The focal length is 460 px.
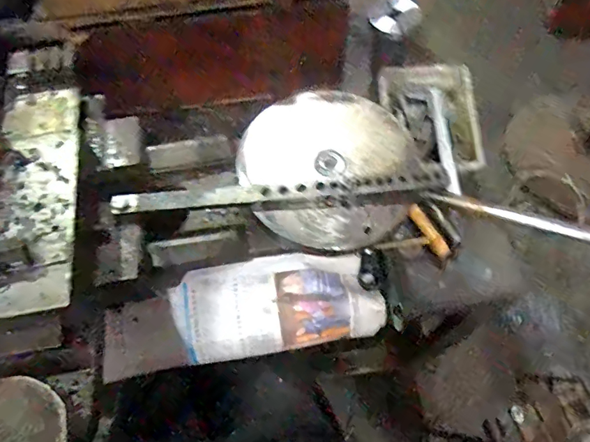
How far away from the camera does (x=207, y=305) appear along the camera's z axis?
0.543 meters

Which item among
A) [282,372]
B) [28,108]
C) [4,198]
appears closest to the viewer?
[4,198]

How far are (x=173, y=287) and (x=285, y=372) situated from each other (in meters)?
0.169

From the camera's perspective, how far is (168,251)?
463 millimetres

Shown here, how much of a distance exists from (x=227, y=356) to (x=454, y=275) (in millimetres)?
303

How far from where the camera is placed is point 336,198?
46.2cm

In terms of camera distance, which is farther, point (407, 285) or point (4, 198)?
point (407, 285)

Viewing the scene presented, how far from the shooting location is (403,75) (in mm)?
663

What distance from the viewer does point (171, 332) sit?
21.57 inches

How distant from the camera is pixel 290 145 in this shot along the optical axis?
1.679ft

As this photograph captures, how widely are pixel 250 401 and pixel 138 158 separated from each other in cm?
30.6

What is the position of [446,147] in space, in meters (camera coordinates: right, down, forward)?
(0.197, -0.095, 0.607)

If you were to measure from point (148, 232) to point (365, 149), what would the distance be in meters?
0.252

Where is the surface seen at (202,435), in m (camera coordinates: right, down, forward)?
(-0.103, 0.240, 0.521)

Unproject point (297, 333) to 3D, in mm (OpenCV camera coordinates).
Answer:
(3, 132, 547)

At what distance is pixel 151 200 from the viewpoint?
0.473m

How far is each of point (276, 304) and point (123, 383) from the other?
0.197 meters

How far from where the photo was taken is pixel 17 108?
0.489 m

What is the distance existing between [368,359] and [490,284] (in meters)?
0.180

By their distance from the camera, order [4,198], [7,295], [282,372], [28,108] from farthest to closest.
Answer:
1. [282,372]
2. [28,108]
3. [4,198]
4. [7,295]

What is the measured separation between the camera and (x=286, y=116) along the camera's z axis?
1.704 ft

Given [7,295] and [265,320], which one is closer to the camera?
[7,295]

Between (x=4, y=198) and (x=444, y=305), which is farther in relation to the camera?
(x=444, y=305)
